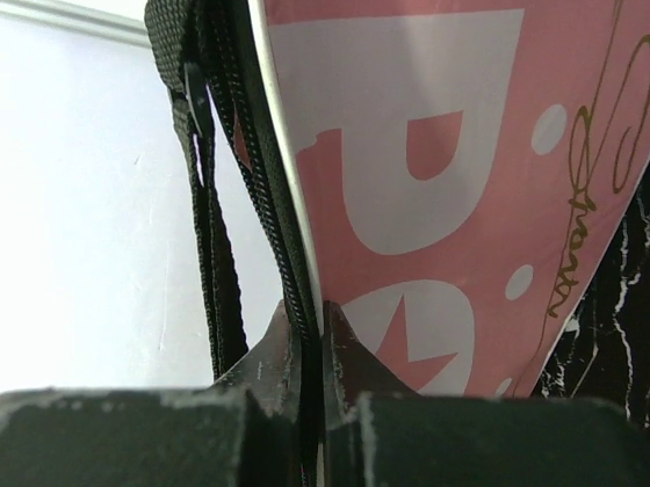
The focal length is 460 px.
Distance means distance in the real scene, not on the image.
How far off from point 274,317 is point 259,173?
48 millimetres

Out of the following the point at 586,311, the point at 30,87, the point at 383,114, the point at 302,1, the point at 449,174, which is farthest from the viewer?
the point at 30,87

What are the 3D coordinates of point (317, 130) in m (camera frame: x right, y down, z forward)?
(-0.002, -0.031, 0.124)

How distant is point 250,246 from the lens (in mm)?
775

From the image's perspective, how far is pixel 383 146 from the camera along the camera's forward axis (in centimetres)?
14.1

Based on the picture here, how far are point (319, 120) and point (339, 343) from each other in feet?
0.195

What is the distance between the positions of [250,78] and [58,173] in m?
0.715

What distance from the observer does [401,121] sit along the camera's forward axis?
0.140 metres

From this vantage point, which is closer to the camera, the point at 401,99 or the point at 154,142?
the point at 401,99

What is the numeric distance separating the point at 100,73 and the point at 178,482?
789 millimetres

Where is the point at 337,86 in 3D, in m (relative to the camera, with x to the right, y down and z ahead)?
(0.003, -0.042, 0.122)

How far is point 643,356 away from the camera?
0.749 feet

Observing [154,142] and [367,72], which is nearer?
[367,72]

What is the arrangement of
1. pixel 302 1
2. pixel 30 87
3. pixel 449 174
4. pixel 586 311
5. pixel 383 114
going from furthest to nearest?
pixel 30 87 > pixel 586 311 > pixel 449 174 > pixel 383 114 > pixel 302 1

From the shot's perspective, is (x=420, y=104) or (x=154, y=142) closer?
(x=420, y=104)

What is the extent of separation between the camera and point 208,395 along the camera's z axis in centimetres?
3.9

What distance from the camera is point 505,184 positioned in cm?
17.7

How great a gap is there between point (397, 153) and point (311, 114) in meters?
0.036

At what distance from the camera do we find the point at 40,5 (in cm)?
64.5

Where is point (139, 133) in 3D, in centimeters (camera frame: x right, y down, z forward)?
(-29.3, -17.3, 71.6)

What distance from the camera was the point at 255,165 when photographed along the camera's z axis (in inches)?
3.70

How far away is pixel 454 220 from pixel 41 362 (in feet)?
2.414

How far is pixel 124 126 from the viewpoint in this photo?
27.89 inches
